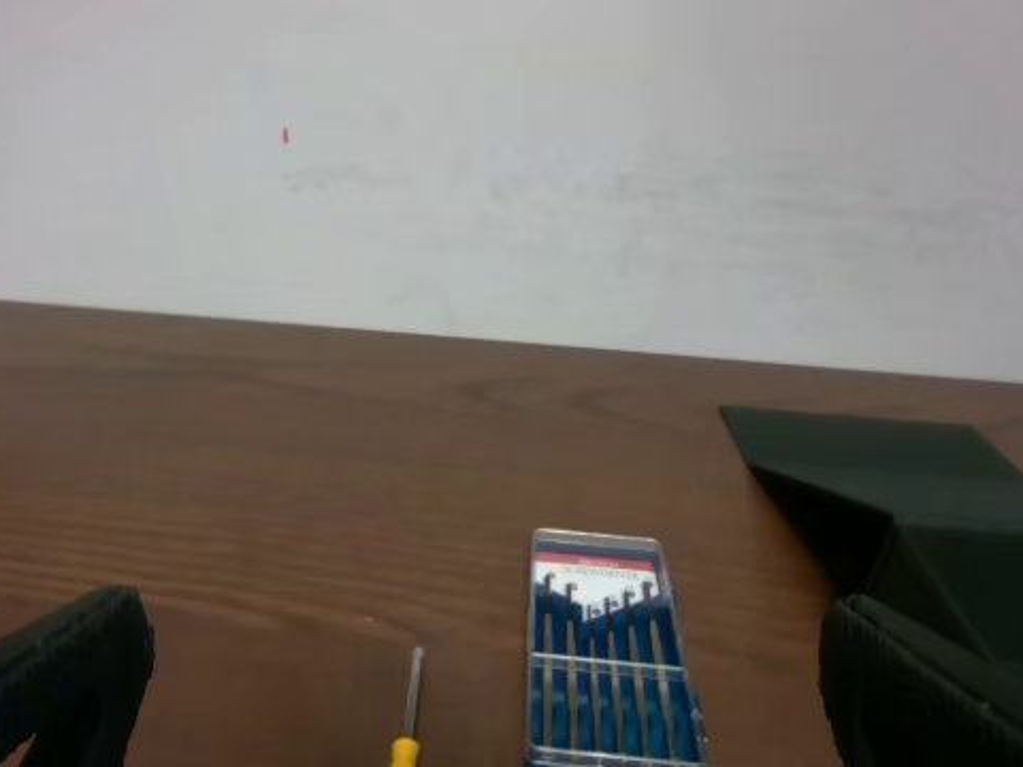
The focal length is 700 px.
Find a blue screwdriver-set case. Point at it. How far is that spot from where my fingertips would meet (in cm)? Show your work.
Where the fingertips would meet: at (482, 630), depth ≈ 9.5 cm
Blue screwdriver-set case: at (614, 706), depth ≈ 28.1 cm
Ahead = object depth - fingertip depth = 28.1 - 9.5 = 18.6 cm
Right of the fingertips ≈ 5.2 cm
Down from the fingertips ≈ 9.7 cm
Distance = sqrt(ahead^2 + right^2 + down^2) = sqrt(18.6^2 + 5.2^2 + 9.7^2) = 21.6 cm
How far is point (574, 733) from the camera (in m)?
0.269
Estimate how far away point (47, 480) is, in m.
0.417
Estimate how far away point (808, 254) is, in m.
0.572
